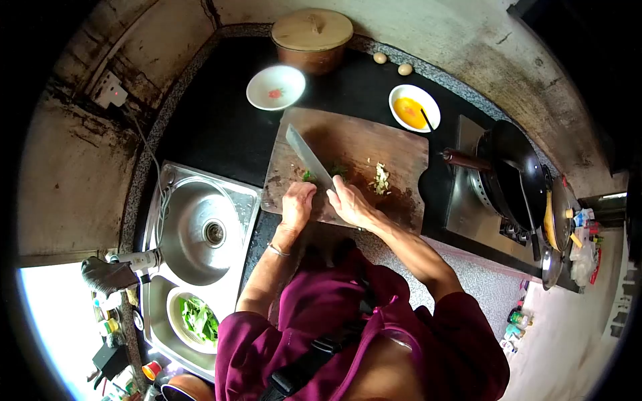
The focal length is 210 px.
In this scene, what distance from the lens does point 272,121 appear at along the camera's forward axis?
2.110ft

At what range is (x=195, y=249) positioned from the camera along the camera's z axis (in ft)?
2.21

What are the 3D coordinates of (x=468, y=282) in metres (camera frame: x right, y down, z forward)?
(1.192, 0.594, 1.399)

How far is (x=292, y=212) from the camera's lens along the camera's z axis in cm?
43.8

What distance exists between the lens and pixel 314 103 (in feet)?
1.79

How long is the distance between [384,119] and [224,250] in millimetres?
732

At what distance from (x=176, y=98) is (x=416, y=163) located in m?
0.86

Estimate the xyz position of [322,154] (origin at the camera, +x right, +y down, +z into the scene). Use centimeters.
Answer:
(-2.3, -15.4, 51.1)

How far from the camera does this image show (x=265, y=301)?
0.38 m

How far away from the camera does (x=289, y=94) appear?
20.78 inches

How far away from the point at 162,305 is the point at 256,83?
917 mm

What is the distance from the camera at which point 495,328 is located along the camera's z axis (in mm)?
1395

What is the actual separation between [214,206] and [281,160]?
0.38 m

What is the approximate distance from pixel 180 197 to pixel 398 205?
0.77 m

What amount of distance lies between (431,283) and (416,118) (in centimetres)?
47.1

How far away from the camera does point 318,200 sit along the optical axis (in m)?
0.50

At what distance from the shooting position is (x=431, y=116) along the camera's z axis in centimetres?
53.4

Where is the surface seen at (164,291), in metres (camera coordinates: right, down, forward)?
(-0.681, 0.318, 0.581)
